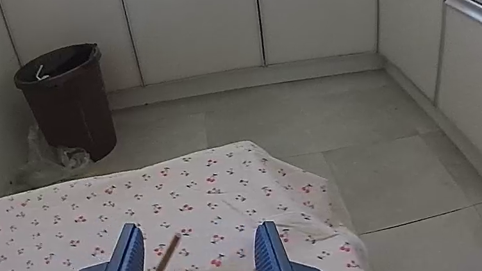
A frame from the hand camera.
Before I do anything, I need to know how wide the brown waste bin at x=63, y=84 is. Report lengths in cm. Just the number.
21.2
